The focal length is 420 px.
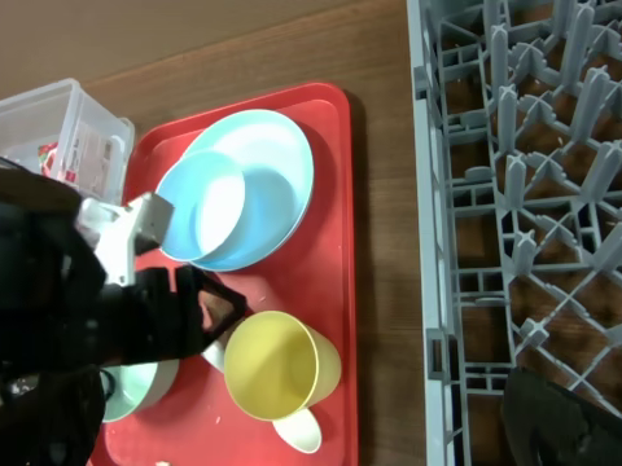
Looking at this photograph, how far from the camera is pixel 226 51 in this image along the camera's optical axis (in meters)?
0.550

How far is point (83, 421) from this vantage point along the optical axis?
0.085 metres

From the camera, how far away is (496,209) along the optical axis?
0.337 m

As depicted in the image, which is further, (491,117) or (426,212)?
(491,117)

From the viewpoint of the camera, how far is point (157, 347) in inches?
11.10

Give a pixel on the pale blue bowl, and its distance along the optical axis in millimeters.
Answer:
(210,206), 437 millimeters

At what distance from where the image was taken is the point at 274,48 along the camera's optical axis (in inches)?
20.33

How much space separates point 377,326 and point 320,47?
1.066 feet

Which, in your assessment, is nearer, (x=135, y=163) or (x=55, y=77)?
(x=135, y=163)

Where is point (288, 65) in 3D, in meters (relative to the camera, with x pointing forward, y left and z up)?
(0.498, 0.027, 0.199)

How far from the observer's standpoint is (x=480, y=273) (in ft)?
1.076

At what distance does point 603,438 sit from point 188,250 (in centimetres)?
39.7

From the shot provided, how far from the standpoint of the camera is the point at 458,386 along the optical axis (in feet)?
1.029

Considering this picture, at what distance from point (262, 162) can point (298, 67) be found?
0.125 metres

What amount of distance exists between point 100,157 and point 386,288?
1.243 ft

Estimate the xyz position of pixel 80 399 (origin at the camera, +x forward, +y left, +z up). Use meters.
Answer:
(0.085, 0.047, -0.034)

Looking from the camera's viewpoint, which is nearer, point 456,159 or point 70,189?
point 70,189

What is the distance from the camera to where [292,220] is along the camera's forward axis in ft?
1.378
